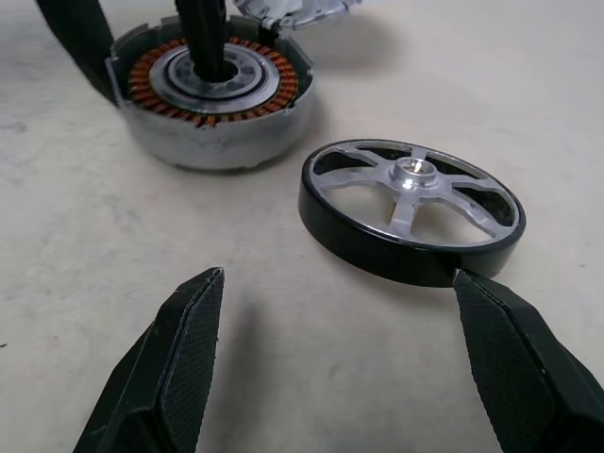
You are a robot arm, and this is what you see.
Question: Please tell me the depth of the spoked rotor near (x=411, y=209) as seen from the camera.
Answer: The camera is 12.6 cm from the spoked rotor near (x=411, y=209).

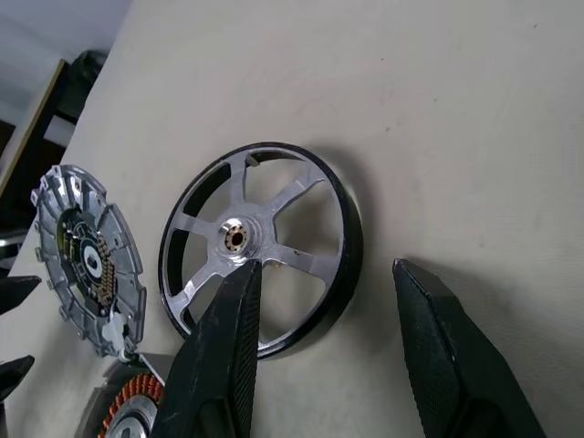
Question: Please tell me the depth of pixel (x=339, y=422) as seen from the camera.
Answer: The camera is 10.7 cm from pixel (x=339, y=422).

